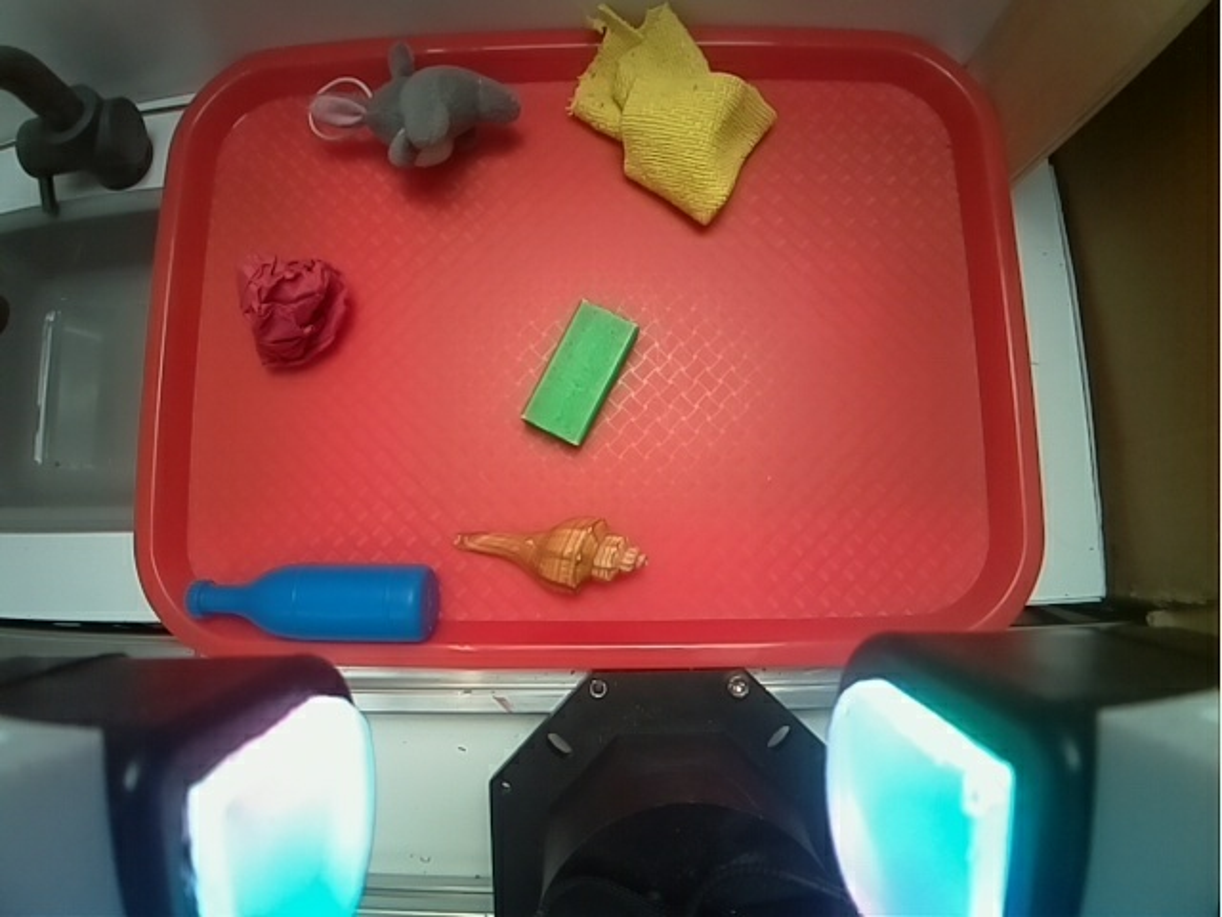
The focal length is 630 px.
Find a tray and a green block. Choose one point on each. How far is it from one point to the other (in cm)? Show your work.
Tray: at (812, 440), depth ≈ 29.0 cm
Green block: at (587, 362), depth ≈ 28.1 cm
Offset across the image ≈ 11.0 cm
Depth offset = 29.0 − 28.1 = 0.9 cm
Distance = √(offset across the image² + depth offset²) = √(11.0² + 0.9²) = 11.0 cm
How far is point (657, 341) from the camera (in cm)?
29.7
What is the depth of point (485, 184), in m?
0.31
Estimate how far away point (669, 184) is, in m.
0.29
